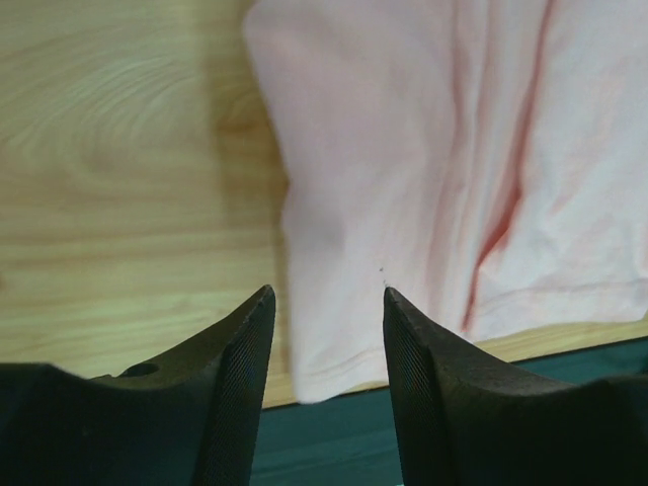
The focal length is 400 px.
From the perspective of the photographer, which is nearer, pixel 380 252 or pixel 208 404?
pixel 208 404

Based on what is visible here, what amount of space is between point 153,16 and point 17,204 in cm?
9.0

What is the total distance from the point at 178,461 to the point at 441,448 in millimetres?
45

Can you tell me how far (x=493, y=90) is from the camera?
169mm

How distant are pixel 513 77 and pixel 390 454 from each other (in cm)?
26.2

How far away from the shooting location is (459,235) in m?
0.21

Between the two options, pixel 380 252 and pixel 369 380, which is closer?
pixel 380 252

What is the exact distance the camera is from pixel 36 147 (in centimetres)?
14.4

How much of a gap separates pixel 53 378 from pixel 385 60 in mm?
153

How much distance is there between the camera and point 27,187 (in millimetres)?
150

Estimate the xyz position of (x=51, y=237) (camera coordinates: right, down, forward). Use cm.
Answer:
(-11.6, -0.4, 16.2)

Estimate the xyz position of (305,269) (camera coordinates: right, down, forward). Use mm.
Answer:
(-13, 12, 197)

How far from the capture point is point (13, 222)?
156 mm

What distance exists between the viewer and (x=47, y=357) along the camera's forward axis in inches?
7.55

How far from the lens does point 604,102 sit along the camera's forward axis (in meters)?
0.18

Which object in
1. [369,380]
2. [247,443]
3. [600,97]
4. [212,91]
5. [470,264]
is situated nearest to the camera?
[247,443]

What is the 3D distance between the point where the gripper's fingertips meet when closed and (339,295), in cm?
6.2

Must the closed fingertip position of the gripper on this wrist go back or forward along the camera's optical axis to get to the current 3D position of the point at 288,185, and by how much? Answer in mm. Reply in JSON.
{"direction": "forward", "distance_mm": 23}

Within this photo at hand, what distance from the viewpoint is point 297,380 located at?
23.8 centimetres

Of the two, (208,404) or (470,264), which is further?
(470,264)

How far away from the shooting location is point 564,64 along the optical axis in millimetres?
170

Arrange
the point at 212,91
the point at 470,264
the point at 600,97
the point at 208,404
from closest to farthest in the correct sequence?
1. the point at 208,404
2. the point at 212,91
3. the point at 600,97
4. the point at 470,264

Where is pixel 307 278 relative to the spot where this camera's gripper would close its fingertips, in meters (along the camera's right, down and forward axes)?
(-0.011, -0.004, 0.051)

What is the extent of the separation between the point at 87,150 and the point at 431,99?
138mm

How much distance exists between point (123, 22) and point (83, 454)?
13.9cm

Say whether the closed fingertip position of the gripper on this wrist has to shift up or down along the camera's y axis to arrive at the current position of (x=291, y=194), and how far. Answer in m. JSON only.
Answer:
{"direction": "up", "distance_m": 0.043}

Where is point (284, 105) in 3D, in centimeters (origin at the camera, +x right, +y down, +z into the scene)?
(-1.8, -5.5, 15.5)
